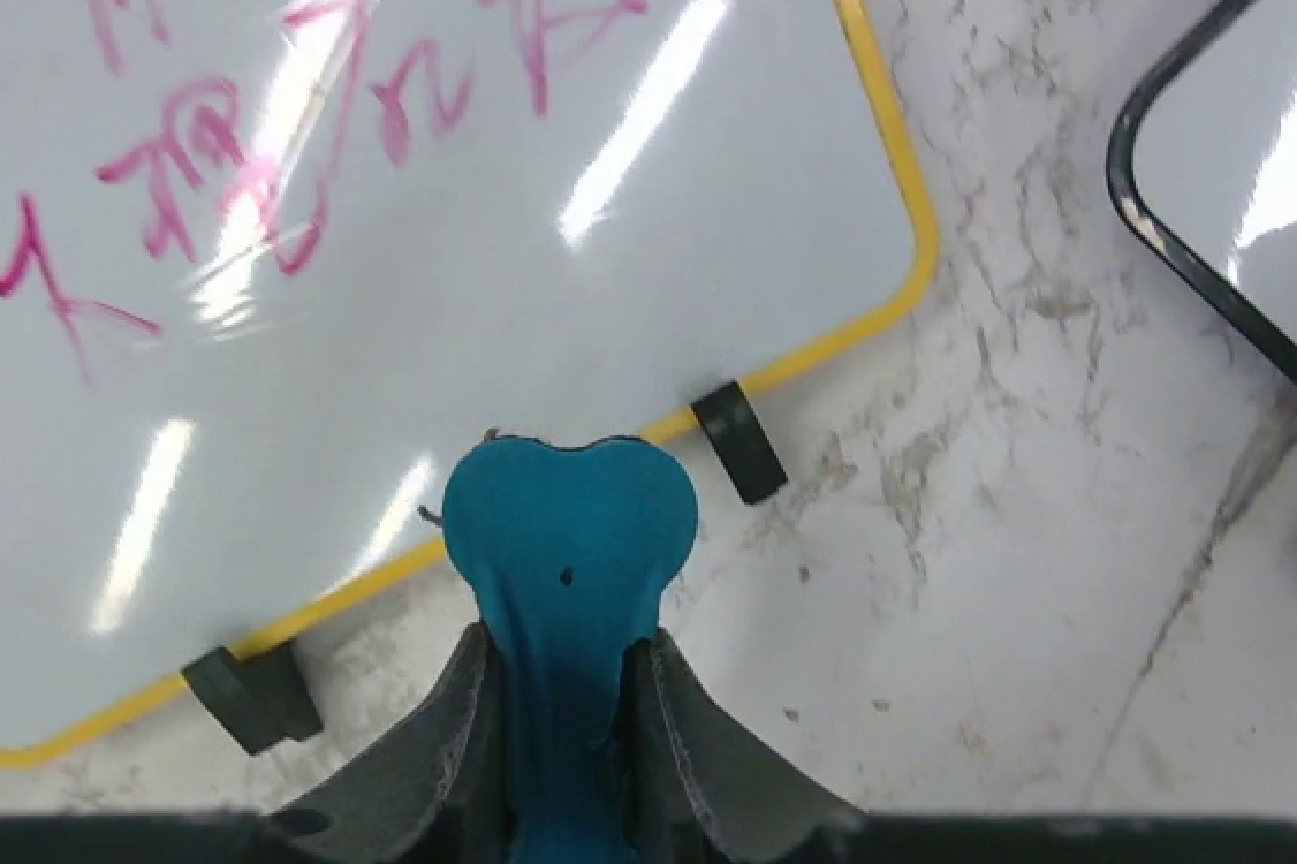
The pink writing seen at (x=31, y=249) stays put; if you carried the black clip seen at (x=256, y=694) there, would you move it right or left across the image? left
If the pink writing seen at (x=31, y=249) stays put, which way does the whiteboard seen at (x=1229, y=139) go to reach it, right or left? left
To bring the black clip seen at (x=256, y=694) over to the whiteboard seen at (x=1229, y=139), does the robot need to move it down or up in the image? up
